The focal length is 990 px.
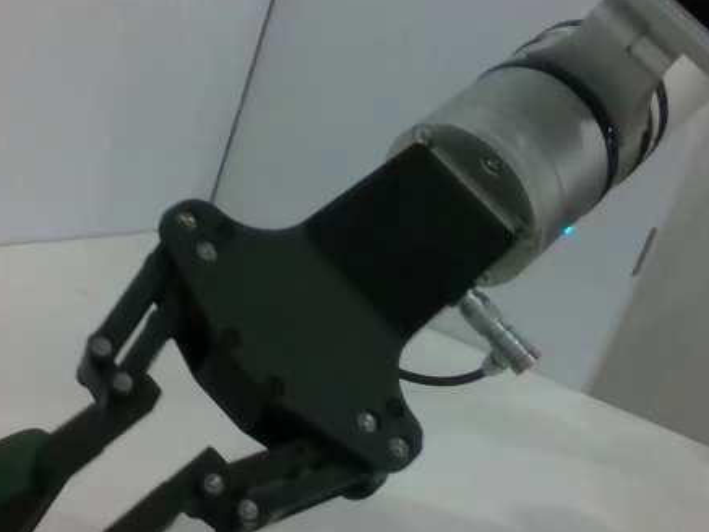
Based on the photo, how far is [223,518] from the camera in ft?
0.74

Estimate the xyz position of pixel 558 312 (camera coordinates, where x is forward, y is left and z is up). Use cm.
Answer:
(85.5, -17.5, -4.0)

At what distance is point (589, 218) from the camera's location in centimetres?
84.0

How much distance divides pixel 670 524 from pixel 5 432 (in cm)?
40.7

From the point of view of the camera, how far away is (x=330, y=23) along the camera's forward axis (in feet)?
2.94

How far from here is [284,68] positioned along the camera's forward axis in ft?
3.00

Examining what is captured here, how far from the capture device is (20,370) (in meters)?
0.51

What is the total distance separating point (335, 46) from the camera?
0.90m

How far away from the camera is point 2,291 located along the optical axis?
23.72 inches

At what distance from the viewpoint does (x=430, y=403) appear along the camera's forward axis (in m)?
0.69

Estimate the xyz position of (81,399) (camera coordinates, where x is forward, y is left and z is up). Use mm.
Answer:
(496, 139, -68)

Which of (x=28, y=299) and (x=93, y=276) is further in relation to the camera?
(x=93, y=276)

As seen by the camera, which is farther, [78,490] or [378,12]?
[378,12]

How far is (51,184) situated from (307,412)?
20.19 inches

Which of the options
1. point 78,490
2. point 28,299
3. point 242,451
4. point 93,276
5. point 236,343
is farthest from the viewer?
point 93,276

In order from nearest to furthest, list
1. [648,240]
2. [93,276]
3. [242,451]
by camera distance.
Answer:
[242,451], [93,276], [648,240]

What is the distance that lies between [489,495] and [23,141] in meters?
0.38

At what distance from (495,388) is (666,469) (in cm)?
13.6

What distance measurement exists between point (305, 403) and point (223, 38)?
2.181ft

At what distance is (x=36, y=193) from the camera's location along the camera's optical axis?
2.263ft

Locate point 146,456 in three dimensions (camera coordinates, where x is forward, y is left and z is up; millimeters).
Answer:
(463, 99, -91)

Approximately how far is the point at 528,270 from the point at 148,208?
33.1cm

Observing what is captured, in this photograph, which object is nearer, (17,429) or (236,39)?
(17,429)
